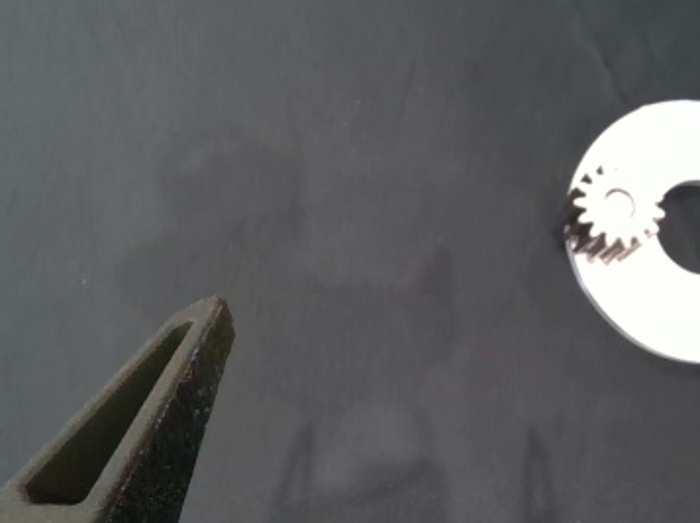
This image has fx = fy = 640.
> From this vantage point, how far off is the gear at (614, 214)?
29.2 centimetres
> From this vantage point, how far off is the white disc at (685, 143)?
33.3 centimetres
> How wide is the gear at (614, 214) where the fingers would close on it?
4.0 centimetres
